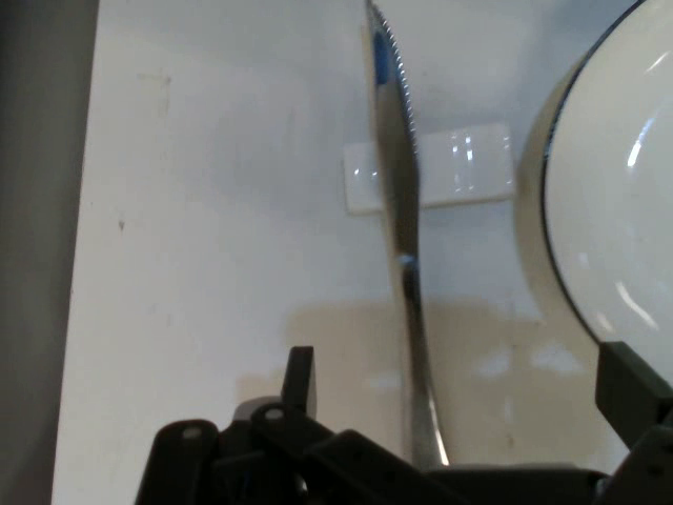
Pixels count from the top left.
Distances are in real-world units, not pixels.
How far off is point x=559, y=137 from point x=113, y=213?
About 21.9 centimetres.
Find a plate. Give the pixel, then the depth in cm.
x=620, y=231, 26.2 centimetres
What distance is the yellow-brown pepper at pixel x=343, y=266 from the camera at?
I can't find the yellow-brown pepper in this picture.
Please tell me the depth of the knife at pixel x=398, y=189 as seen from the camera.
About 27.5 centimetres.
